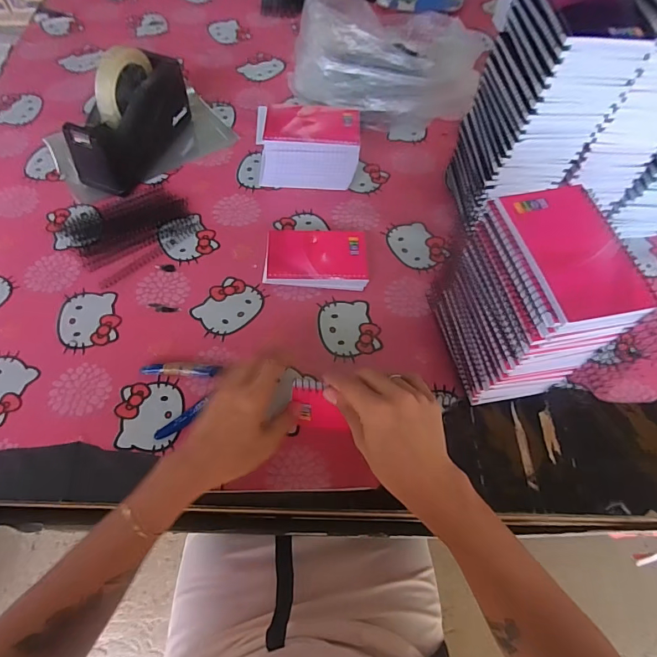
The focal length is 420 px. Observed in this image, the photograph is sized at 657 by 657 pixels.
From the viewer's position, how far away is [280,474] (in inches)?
17.01

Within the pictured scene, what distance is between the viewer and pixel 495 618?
33.1cm

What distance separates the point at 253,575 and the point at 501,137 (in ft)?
2.012

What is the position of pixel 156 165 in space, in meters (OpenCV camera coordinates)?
(-0.268, -0.252, 0.659)

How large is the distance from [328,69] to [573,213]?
483 millimetres

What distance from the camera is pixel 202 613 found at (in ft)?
1.654

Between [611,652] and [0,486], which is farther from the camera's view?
[0,486]

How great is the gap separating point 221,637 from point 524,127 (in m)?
0.665

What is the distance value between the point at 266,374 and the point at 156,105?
1.550 feet

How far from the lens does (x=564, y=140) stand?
49.6 centimetres

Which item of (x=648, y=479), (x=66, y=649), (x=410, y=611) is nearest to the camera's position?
(x=66, y=649)

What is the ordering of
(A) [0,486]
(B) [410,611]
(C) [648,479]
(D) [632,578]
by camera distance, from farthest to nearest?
(D) [632,578], (B) [410,611], (C) [648,479], (A) [0,486]

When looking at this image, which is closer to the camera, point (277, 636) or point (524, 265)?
point (524, 265)

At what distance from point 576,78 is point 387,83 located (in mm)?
319

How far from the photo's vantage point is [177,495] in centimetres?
34.7

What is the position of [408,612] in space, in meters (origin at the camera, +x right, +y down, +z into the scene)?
(0.101, 0.364, 0.520)

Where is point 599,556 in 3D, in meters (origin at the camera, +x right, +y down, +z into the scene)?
(0.794, 0.672, 1.237)

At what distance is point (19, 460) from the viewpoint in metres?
0.421

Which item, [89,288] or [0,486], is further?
[89,288]

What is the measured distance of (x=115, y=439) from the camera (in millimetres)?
434

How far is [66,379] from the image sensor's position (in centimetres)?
46.4

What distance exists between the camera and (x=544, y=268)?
0.346 m

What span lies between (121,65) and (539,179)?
0.564 m
